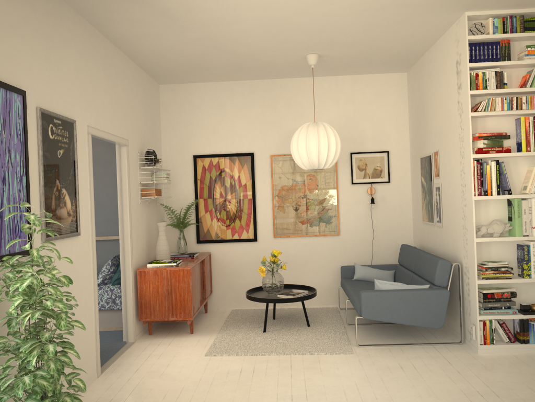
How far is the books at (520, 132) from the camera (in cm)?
404.3
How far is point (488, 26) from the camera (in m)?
4.010
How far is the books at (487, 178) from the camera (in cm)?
404.6
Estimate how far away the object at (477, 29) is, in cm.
398.6
